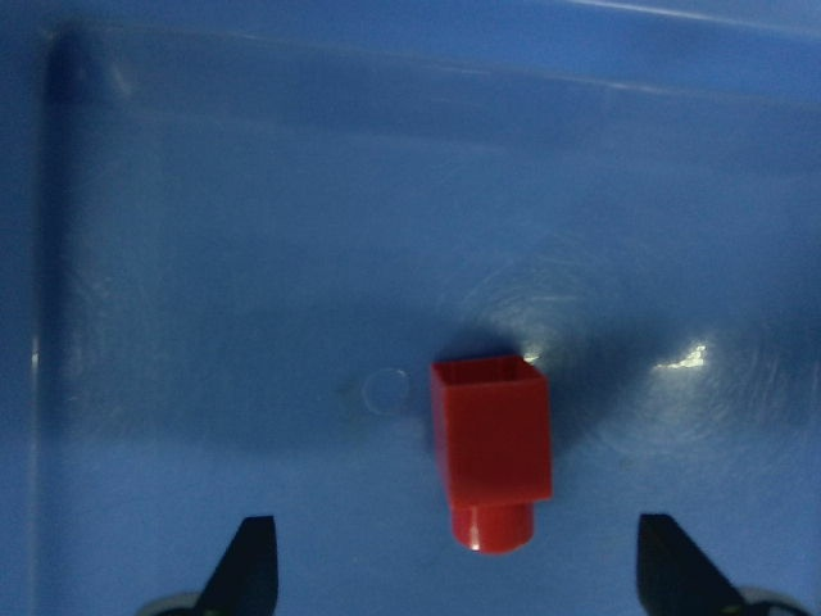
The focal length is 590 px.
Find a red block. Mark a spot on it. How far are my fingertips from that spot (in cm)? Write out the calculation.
Where the fingertips would meet: pixel (459, 523), depth: about 16.0 cm
Red block: pixel (491, 411), depth: about 17.6 cm
Ahead = object depth - fingertip depth = 17.6 - 16.0 = 1.6 cm
Right of the fingertips: about 1.1 cm
Down from the fingertips: about -2.8 cm
Total distance = sqrt(ahead^2 + right^2 + down^2) = sqrt(1.6^2 + 1.1^2 + (-2.8)^2) = 3.4 cm
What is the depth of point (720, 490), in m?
0.221
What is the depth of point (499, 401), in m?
0.175
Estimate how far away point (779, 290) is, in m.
0.213
